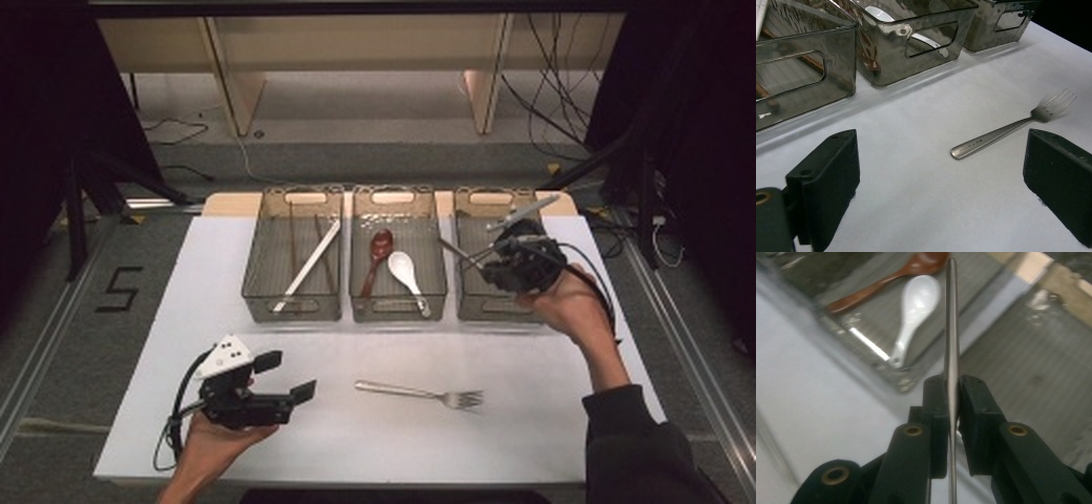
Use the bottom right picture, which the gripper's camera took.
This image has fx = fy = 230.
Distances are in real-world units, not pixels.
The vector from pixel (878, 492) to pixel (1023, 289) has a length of 13.6 in.
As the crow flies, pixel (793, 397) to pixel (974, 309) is 9.6 in.
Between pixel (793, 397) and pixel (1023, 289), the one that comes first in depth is pixel (793, 397).
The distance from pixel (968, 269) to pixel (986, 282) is 1.3 in.
